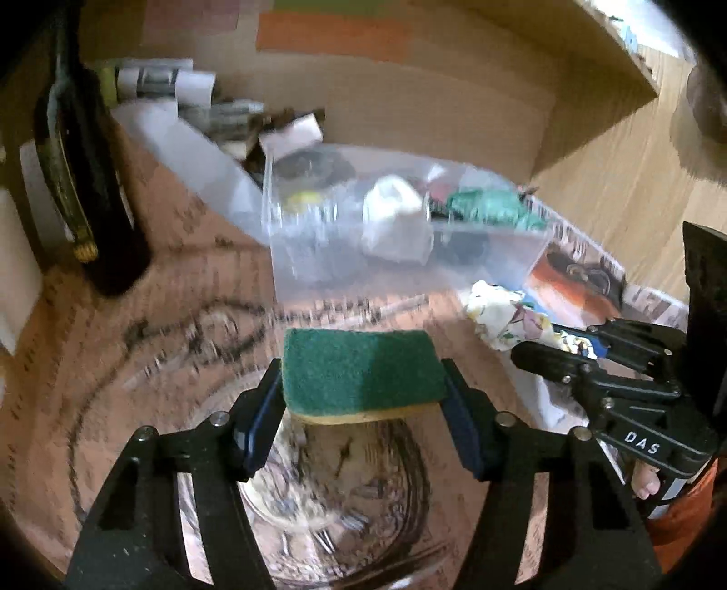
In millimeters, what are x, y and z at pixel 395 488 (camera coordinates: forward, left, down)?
(118, -16, 101)

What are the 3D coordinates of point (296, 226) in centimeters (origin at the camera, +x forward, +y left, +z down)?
(15.5, 3.9, -3.8)

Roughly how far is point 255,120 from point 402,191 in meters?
0.188

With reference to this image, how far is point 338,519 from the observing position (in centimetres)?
10.1

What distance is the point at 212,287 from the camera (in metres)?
0.204

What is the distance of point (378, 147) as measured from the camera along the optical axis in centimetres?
38.9

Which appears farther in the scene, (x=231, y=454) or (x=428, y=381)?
(x=428, y=381)

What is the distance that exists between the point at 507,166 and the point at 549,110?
0.524ft

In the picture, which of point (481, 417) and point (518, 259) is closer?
point (481, 417)

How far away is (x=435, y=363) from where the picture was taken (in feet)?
0.336

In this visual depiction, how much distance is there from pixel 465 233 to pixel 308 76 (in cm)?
30.4

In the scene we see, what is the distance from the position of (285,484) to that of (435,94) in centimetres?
48.3

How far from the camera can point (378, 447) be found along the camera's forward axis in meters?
0.137

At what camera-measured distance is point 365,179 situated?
330 mm

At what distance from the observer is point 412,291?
0.766 feet

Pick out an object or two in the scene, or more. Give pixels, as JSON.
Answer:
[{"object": "dark bottle", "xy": [87, 191]}, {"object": "glass dish", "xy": [336, 490]}]

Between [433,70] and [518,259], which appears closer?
[518,259]

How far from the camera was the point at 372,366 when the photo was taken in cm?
9.9
